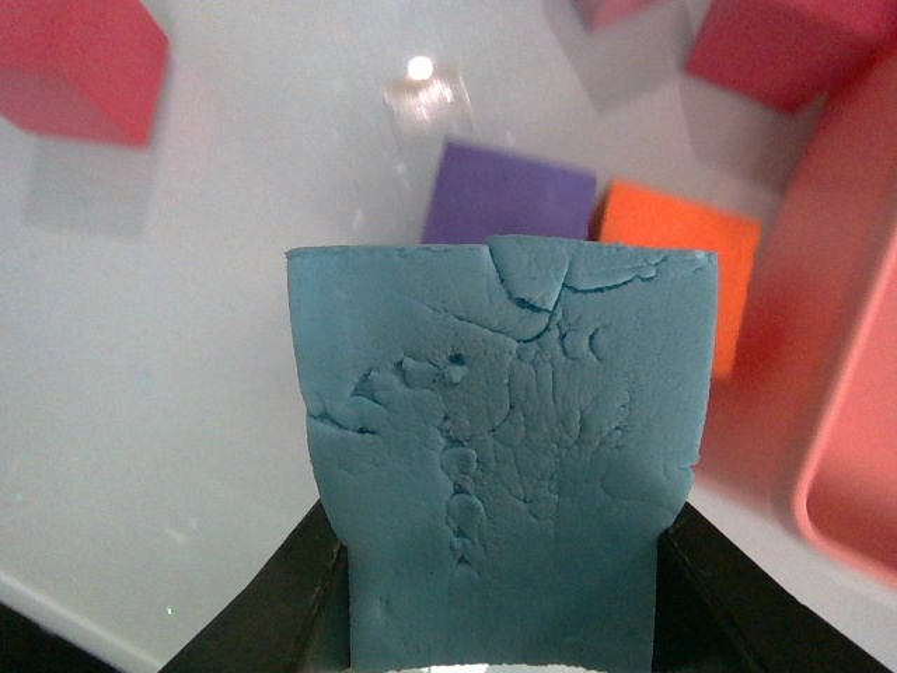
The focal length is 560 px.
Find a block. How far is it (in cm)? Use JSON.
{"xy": [506, 389], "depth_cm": 7.6}
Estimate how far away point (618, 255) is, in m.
0.074
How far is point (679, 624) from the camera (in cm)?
7.6
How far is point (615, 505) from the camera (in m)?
0.079
